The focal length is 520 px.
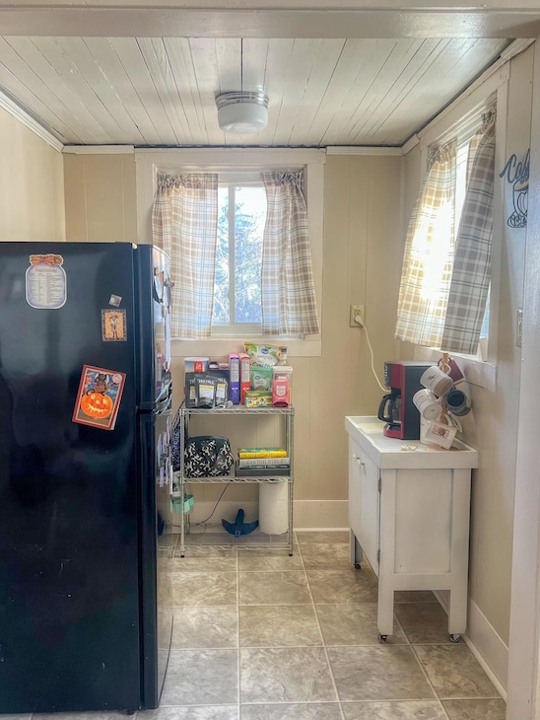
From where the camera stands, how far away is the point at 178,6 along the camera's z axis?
4.31 feet

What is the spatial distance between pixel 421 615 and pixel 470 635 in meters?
0.26

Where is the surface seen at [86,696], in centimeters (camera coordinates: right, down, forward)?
(-62, 114, 175)

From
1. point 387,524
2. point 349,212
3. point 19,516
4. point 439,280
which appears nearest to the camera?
point 19,516

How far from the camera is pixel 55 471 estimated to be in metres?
1.71

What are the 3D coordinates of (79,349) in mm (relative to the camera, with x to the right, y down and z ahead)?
(-613, -33, 1672)

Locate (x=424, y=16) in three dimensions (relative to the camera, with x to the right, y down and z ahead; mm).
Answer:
(398, -888, 1373)

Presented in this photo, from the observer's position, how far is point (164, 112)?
8.29ft

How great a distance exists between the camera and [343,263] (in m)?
3.19

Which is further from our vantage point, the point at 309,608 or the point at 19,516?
the point at 309,608

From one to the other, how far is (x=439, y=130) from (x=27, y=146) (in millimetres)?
2013

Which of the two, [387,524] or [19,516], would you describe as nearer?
[19,516]

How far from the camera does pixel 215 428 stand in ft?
10.5

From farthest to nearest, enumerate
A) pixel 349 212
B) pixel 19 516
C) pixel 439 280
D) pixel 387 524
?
pixel 349 212 → pixel 439 280 → pixel 387 524 → pixel 19 516

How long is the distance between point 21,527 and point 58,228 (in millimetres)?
1857

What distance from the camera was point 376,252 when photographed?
320 centimetres

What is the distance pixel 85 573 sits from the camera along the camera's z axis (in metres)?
1.73

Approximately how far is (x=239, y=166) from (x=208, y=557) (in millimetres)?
2268

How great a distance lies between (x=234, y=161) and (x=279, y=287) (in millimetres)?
782

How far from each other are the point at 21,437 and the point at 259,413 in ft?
5.08

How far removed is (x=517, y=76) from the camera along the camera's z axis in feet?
6.16

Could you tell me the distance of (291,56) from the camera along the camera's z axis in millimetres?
1971

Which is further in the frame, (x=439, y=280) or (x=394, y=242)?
(x=394, y=242)
